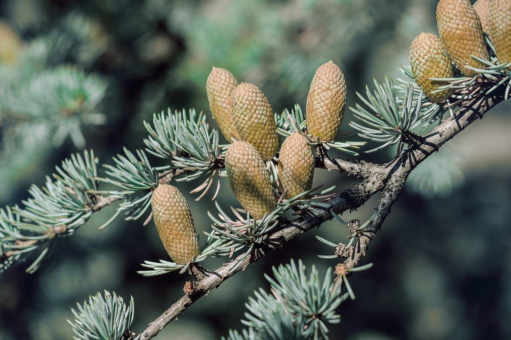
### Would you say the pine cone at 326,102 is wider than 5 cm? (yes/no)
no

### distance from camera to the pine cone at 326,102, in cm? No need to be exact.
~37 cm

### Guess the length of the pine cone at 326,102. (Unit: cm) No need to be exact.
~6 cm

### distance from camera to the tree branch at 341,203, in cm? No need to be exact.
~35 cm

